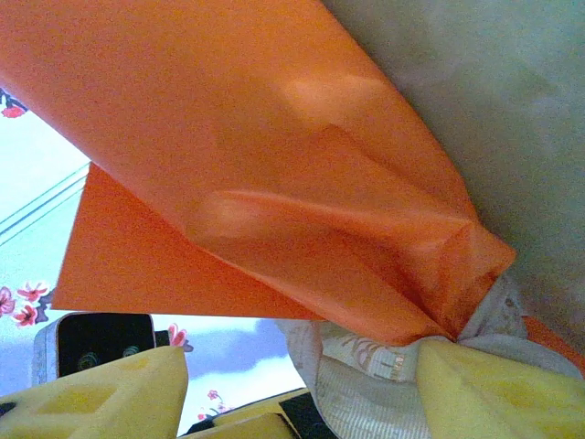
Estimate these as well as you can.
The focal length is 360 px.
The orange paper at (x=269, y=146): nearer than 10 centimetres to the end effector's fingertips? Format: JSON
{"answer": true}

